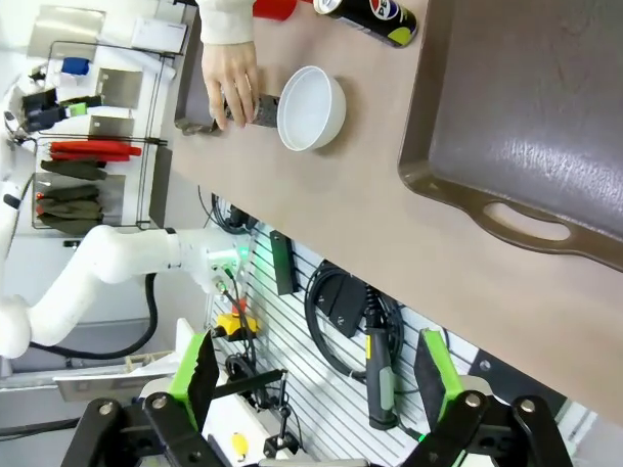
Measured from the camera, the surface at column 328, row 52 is 49.2 cm away.
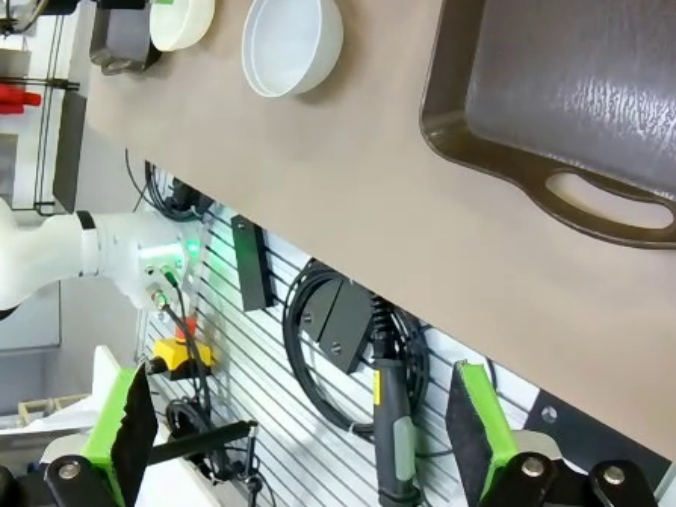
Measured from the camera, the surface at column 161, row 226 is 93.5 cm away.
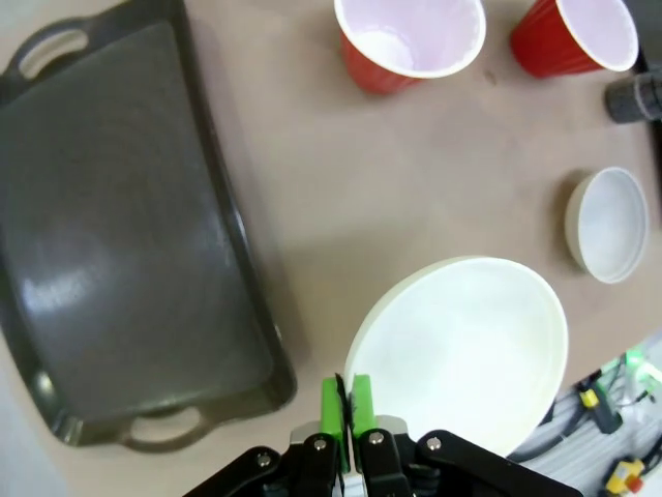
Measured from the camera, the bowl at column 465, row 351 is 14.6 cm away.
